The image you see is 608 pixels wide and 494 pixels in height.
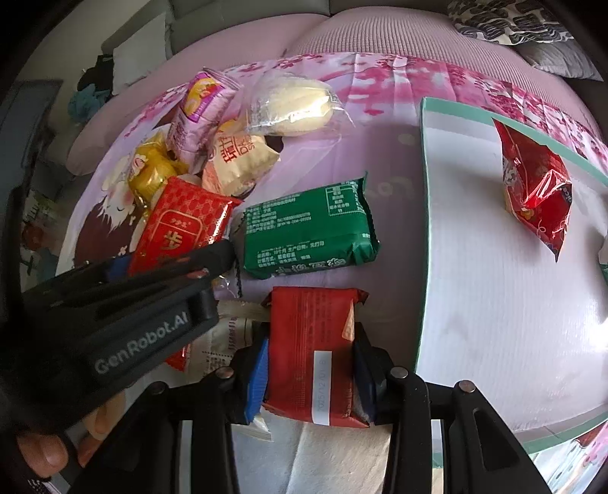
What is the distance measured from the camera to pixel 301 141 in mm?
173

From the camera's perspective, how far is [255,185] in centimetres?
16.8

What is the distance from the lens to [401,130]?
156 mm

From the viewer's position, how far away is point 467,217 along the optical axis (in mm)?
123

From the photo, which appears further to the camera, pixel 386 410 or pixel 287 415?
pixel 287 415

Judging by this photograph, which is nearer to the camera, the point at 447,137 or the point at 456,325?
the point at 456,325

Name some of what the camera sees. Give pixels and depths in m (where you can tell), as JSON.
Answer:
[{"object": "dark red packet", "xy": [314, 353], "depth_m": 0.103}, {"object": "red bag", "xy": [532, 182]}, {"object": "green packet", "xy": [310, 228], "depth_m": 0.120}, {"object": "teal-rimmed tray", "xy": [469, 247], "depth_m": 0.118}]

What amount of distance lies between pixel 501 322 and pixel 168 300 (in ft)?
0.536

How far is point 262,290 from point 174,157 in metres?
0.163

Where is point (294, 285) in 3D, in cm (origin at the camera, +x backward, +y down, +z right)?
(-13.8, 1.0, -0.8)

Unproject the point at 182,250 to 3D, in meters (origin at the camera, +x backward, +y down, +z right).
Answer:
(-0.124, -0.010, -0.074)

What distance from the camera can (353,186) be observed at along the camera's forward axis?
12.3cm

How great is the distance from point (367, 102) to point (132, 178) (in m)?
0.232

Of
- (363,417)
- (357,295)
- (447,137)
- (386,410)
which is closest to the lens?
(386,410)

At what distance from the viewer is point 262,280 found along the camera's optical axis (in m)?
0.144

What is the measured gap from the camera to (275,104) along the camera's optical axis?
0.139 m

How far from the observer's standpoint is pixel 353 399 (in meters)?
0.096
